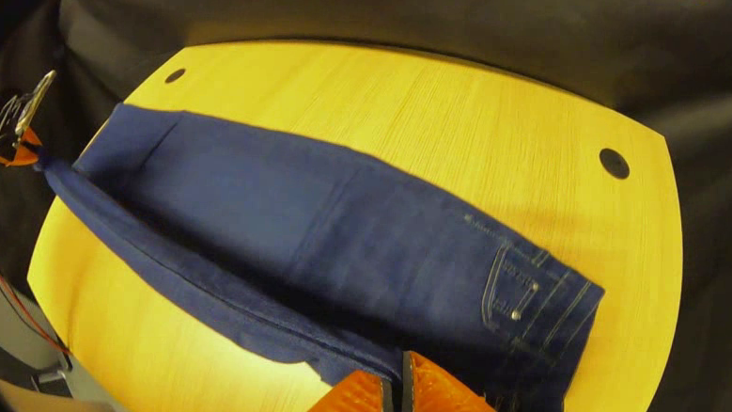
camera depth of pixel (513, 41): 34.3 centimetres
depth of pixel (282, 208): 31.3 centimetres
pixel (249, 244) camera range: 29.7 centimetres
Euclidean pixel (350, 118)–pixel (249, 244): 21.9 centimetres
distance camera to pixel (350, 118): 38.4 centimetres
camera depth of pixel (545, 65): 36.0 centimetres
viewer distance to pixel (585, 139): 34.7 centimetres
